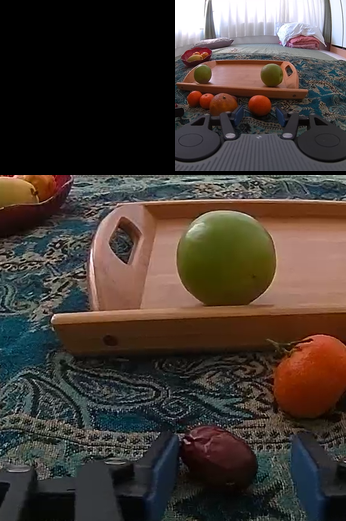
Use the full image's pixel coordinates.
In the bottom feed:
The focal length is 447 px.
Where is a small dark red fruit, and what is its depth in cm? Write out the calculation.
Pixel: (218, 456)
Edges: (217, 487), (219, 427)
Apparent span = sqrt((219 - 217)**2 + (487 - 427)**2) = 60 px
Real span ~ 2.2 cm
Distance from the camera = focal length * real span / apparent span = 447 * 2.2 / 60 = 16.4 cm
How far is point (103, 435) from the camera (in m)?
0.18
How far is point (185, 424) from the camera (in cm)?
18.7
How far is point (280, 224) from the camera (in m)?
0.43
